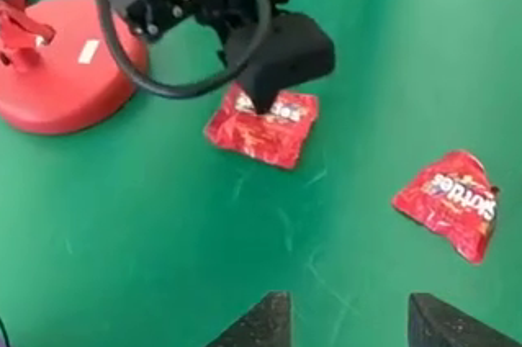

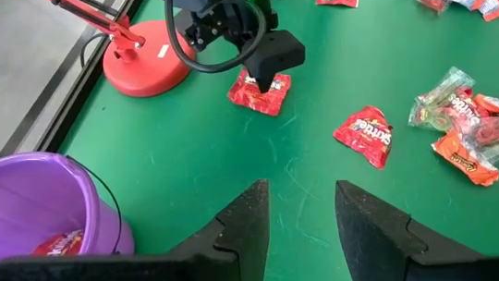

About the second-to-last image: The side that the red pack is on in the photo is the right.
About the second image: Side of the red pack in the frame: right.
